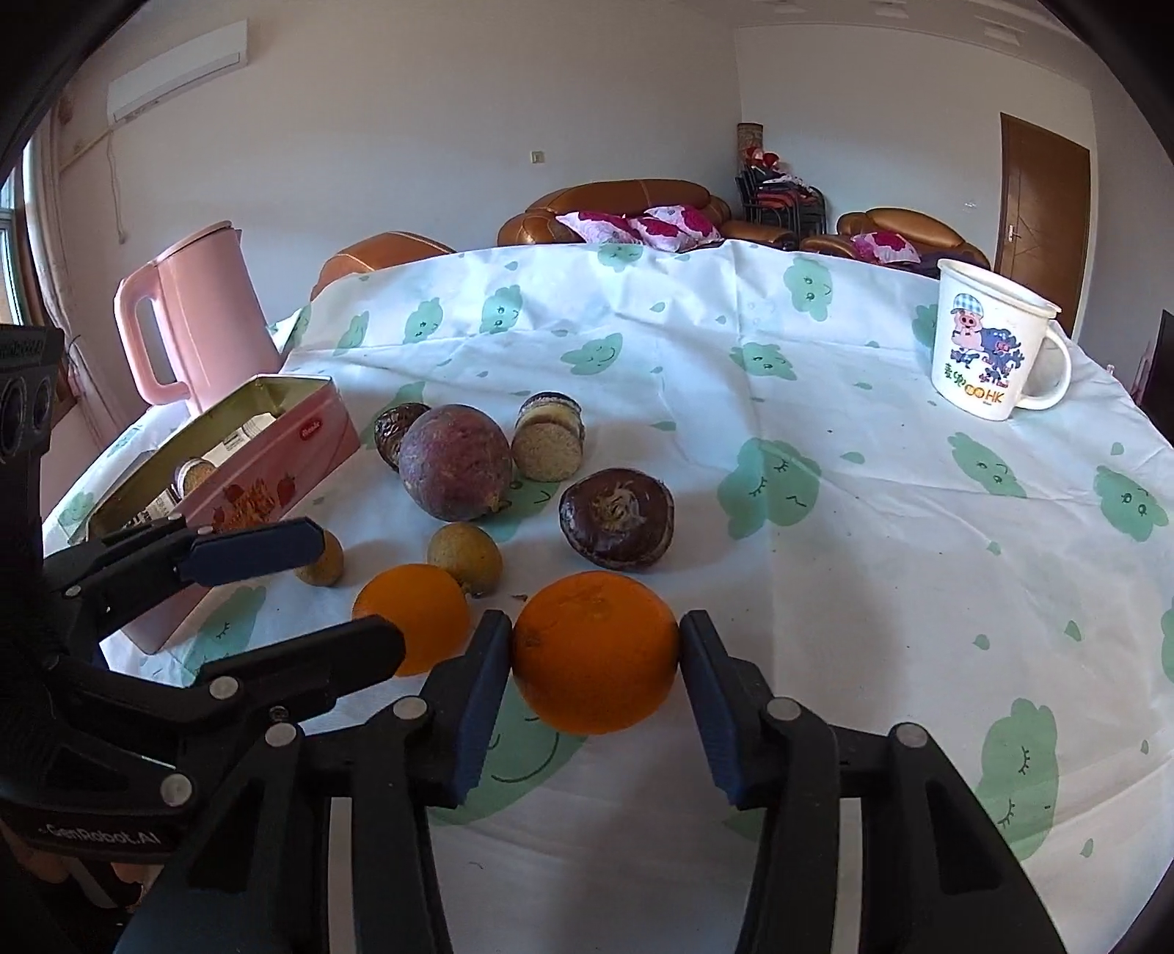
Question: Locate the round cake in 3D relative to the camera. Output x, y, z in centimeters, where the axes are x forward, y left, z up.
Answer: (19.7, 1.9, 3.0)

